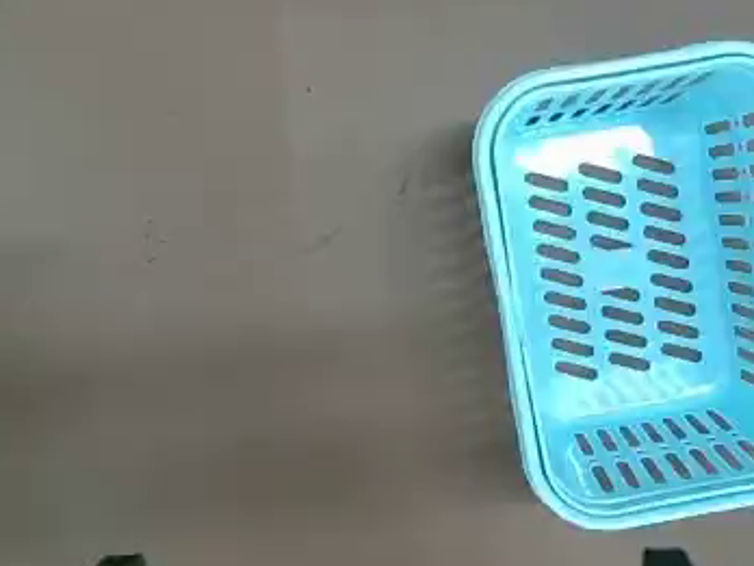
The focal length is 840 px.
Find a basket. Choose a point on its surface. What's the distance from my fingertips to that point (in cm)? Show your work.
Where the fingertips would meet: at (403, 558), depth ~ 15.6 cm
Basket: at (664, 283), depth ~ 63.9 cm
Forward = object depth - fingertip depth = 63.9 - 15.6 = 48.3 cm
Right of the fingertips ~ 17.2 cm
Down from the fingertips ~ -4.0 cm
Distance = sqrt(forward**2 + right**2 + down**2) = sqrt(48.3**2 + 17.2**2 + (-4.0)**2) = 51.4 cm
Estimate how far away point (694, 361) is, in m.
0.644
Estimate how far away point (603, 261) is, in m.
0.636
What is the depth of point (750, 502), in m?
0.505
